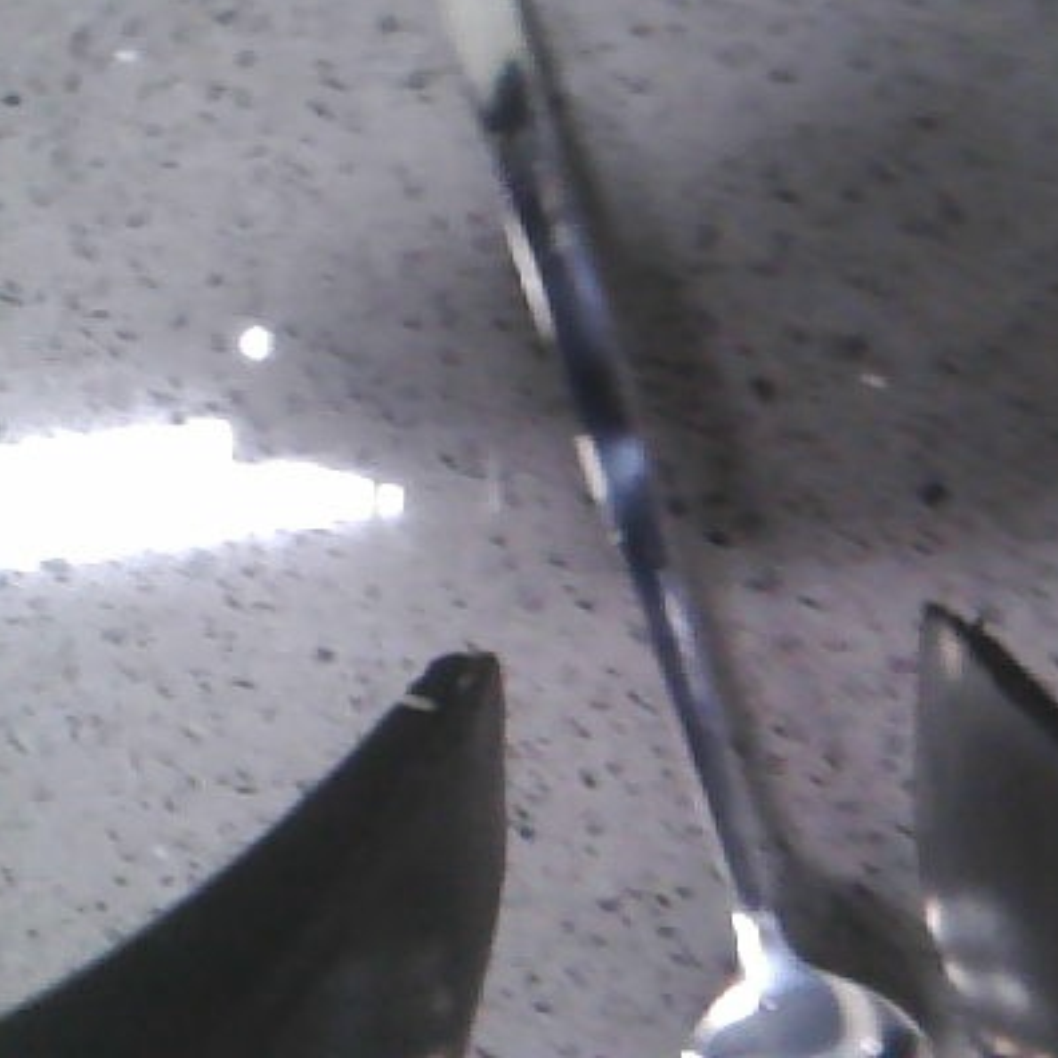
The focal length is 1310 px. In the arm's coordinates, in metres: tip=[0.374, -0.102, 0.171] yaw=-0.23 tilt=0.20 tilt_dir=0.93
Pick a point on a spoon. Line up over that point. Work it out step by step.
Spoon: pixel (784, 1011)
Spot straight below the gripper: (687, 550)
Offset right in the picture ≈ 0.012 m
Offset up in the picture ≈ -0.070 m
Picture right, in the arm's axes = (cos(yaw), sin(yaw)) = (cos(-0.23), sin(-0.23)) = (0.974, -0.228)
Picture up, in the arm's axes = (-sin(yaw), cos(yaw)) = (0.228, 0.974)
Move = offset right × picture right + offset up × picture up = 0.012 × (0.974, -0.228) + (-0.070) × (0.228, 0.974) = (-0.004, -0.071) m
Goal = tip + move = (0.374, -0.102) + (-0.004, -0.071) = (0.370, -0.173) m
Distance to move = √((-0.004)² + (-0.071)²) = 0.071 m
Lined up already (within 0.02 m)? 0.071 ≥ 0.02, so no
